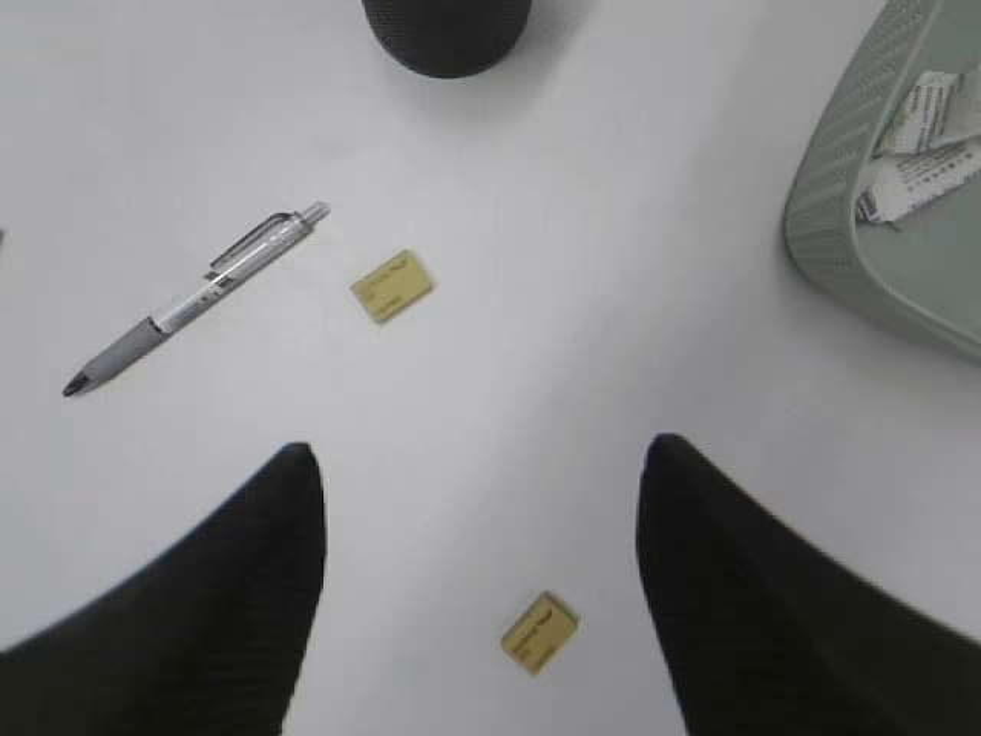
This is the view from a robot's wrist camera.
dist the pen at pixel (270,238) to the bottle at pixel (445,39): 12 centimeters.
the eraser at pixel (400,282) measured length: 3 centimeters.
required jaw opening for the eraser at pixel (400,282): 2 centimeters.
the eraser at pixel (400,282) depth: 35 centimeters.
